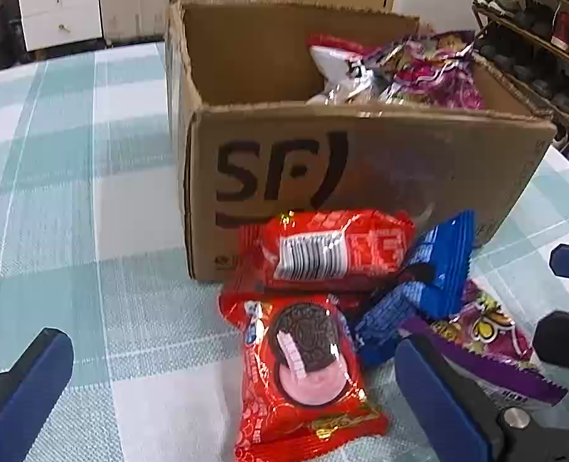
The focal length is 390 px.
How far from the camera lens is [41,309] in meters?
0.169

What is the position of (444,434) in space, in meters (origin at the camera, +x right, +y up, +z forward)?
(0.043, -0.052, 0.083)

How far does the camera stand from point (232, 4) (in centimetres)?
23.0

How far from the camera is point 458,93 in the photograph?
8.36 inches

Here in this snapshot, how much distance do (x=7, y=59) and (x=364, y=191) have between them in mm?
1885

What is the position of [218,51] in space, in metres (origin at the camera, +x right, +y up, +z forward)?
(-0.044, 0.128, 0.251)

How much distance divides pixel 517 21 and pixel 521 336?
69.72 inches

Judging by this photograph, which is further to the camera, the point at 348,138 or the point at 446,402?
the point at 348,138

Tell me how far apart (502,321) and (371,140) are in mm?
103

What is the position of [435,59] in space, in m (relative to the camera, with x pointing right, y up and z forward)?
(0.094, 0.101, 0.205)

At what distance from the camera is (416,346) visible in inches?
4.26

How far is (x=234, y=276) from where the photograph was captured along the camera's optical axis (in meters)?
0.177

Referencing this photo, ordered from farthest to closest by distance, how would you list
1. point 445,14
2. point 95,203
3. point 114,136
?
1. point 445,14
2. point 114,136
3. point 95,203

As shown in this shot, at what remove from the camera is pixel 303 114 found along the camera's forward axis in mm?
133

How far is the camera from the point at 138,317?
0.589 feet

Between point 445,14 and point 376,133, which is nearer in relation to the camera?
point 376,133

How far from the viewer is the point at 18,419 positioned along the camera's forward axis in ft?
0.222

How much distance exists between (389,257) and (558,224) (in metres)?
0.244

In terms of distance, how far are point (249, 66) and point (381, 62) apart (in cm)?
9.8

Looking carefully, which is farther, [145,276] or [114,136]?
[114,136]

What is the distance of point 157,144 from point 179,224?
8.9 centimetres

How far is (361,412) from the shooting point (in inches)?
5.74

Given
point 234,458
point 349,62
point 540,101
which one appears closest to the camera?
point 234,458
